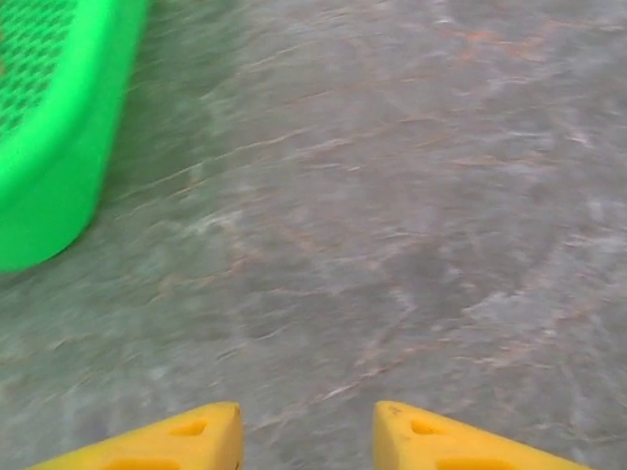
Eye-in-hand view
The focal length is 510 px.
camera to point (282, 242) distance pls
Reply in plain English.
22.8cm, roughly.
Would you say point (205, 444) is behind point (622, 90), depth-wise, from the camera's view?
no
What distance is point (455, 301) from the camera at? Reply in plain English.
21.8cm, roughly.
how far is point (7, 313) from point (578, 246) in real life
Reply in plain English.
About 25.1cm.
